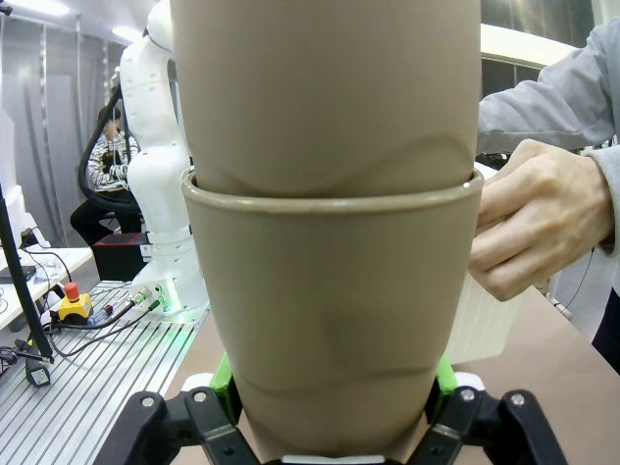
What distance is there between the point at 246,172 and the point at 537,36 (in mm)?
7976

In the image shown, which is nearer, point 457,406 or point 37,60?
point 457,406

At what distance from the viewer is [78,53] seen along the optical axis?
3167mm

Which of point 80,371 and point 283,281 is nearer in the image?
point 283,281

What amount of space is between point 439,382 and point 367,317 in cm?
5.0

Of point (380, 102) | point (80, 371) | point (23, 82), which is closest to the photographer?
point (380, 102)

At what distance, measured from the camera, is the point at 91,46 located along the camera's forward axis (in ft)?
11.047

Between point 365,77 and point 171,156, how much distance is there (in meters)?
0.705

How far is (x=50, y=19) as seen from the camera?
2484 mm

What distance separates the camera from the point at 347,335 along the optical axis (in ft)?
0.255

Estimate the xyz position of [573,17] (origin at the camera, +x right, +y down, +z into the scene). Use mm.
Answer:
(5309, -4425, 4680)

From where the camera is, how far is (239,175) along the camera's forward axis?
2.73 inches

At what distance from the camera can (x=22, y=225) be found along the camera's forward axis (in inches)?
33.08

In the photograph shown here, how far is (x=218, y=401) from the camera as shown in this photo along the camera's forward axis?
0.093 metres

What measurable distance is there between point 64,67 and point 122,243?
2577mm

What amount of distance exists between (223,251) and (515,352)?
0.480 meters

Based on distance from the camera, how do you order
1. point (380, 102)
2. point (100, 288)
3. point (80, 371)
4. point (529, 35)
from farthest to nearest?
point (529, 35) → point (100, 288) → point (80, 371) → point (380, 102)

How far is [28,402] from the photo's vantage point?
469mm

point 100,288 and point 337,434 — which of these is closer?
point 337,434

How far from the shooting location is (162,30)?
0.568 meters

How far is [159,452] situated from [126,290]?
0.973 meters

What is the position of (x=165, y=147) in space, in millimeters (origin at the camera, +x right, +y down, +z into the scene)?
(-301, -179, 679)

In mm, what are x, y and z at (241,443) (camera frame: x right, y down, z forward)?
(-18, 54, 78)
